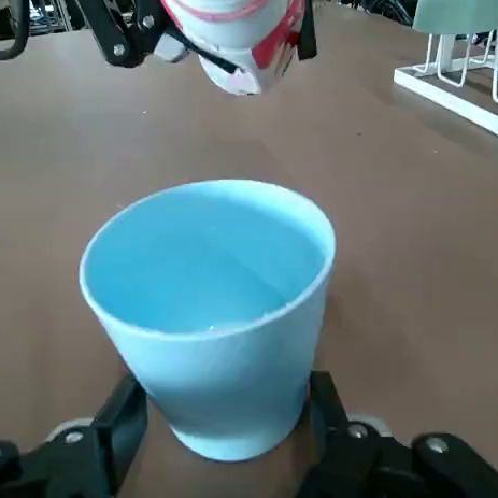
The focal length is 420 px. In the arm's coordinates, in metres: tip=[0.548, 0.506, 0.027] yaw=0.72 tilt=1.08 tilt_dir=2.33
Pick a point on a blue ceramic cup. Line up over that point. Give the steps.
Blue ceramic cup: at (211, 310)
Spot straight below the gripper: (236, 422)
Error right in the image: about -0.009 m
Error up in the image: about 0.033 m
Image right, in the arm's axes = (cos(yaw), sin(yaw)) = (cos(0.72), sin(0.72)) = (0.752, 0.659)
Image up, in the arm's axes = (-sin(yaw), cos(yaw)) = (-0.659, 0.752)
Move = error right * image right + error up * image up = -0.009 * (0.752, 0.659) + 0.033 * (-0.659, 0.752) = (-0.029, 0.019) m
Target = tip + move = (0.548, 0.506) + (-0.029, 0.019) = (0.519, 0.525) m
Length of the move = sqrt((-0.029)^2 + 0.019^2) = 0.035 m
Lined up to begin with (within 0.02 m)? 0.035 >= 0.02, so no
